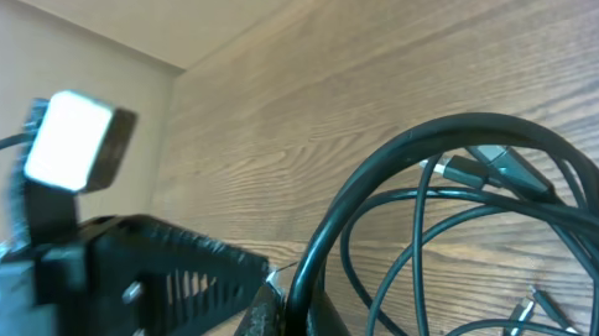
Depth estimate for the spot at pixel (181, 279), please.

0.19 m

What's the camera's distance to the spot at pixel (587, 47)?

0.29 m

Looking at this photo, what's the depth of the spot at pixel (262, 131)?

0.61 m

which one closer to camera, the spot at pixel (89, 183) or the spot at pixel (498, 62)?

the spot at pixel (89, 183)

Find the depth of the spot at pixel (459, 71).

0.37 m

Work out how far the spot at pixel (88, 108) is from the camera's viewpoint.

0.17 m

